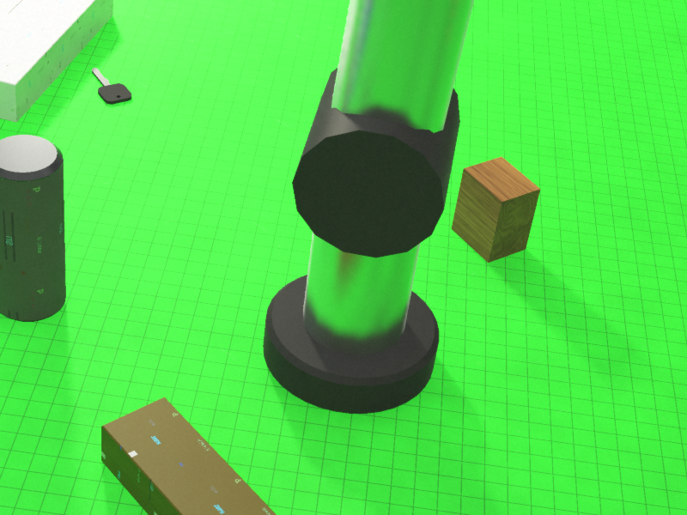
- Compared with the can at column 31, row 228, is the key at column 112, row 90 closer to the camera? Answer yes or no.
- no
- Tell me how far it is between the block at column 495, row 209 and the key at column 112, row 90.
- ~38.5 cm
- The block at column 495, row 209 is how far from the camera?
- ~108.9 cm
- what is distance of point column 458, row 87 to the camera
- ~132.8 cm
